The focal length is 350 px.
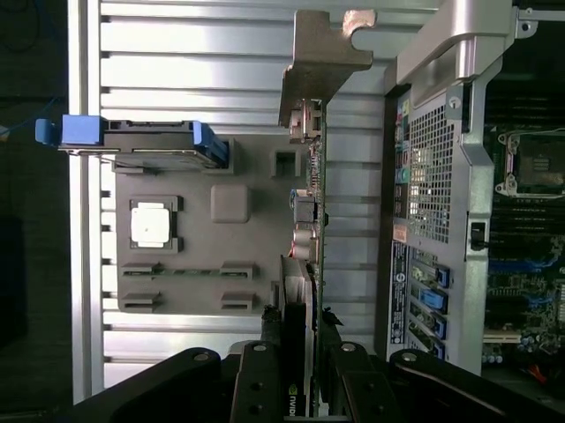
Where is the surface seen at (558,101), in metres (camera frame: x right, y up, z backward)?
(0.308, 0.127, -0.382)

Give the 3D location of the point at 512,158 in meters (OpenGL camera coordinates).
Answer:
(0.258, 0.064, -0.385)

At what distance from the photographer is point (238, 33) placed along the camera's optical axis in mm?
395

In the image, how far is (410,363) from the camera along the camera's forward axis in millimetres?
98

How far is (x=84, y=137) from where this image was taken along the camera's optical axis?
242mm

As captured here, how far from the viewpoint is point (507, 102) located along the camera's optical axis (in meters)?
0.382

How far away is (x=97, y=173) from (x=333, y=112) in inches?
11.12

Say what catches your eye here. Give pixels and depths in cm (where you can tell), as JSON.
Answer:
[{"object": "case", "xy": [442, 177], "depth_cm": 28.1}, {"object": "pale metal bracket", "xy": [323, 53], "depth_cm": 10.8}, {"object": "gpu", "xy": [315, 212]}]

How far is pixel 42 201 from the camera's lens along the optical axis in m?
1.232

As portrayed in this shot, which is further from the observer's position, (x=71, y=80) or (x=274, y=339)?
(x=71, y=80)

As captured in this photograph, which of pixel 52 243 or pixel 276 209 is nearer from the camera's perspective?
pixel 276 209

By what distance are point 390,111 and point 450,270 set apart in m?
0.199

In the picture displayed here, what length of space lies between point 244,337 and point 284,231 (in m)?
0.138

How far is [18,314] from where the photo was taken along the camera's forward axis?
1.251m

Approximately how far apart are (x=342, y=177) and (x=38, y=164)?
1.255m

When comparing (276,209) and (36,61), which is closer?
(276,209)

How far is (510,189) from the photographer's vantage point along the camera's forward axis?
0.388 metres

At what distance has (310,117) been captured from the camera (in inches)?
5.53
